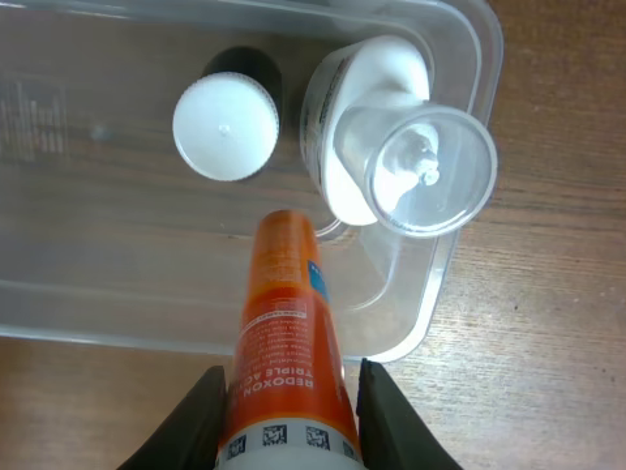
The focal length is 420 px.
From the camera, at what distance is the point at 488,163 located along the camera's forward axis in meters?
0.097

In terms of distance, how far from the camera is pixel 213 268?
0.846 ft

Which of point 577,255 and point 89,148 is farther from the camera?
point 577,255

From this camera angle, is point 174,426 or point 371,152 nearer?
point 174,426

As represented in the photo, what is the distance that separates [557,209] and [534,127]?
0.054m

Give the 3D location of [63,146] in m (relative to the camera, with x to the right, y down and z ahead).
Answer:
(-0.139, -0.049, 0.223)

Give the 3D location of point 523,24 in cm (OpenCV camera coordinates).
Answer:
(10.7, -10.8, 22.5)

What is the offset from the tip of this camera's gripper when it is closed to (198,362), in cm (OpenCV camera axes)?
(-6.9, 5.2, 18.8)

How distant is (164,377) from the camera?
0.934 feet

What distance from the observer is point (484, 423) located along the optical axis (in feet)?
1.054

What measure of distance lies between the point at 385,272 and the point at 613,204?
0.169 m

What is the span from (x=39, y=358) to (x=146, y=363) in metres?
0.072

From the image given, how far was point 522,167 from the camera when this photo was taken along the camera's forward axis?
253mm

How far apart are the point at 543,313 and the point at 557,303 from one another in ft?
0.036

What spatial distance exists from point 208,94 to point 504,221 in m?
0.209

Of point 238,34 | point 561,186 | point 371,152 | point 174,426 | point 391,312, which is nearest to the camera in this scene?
point 174,426

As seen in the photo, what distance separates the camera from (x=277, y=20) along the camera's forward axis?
0.696 feet

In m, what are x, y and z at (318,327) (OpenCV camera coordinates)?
(0.001, 0.021, 0.095)

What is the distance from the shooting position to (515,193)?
0.258m

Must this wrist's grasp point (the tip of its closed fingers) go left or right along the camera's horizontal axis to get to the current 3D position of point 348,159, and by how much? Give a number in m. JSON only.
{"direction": "right", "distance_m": 0.018}

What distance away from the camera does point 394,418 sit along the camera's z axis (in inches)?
2.73

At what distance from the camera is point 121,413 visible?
0.959 feet

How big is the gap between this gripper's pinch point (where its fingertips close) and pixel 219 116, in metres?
0.073

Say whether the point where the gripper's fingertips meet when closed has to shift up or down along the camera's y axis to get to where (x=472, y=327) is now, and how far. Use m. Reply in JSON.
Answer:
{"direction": "down", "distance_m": 0.026}

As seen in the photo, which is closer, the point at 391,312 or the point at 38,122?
the point at 391,312

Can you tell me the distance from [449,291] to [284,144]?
0.141 metres

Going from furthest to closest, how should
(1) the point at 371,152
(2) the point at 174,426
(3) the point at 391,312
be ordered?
(3) the point at 391,312 → (1) the point at 371,152 → (2) the point at 174,426
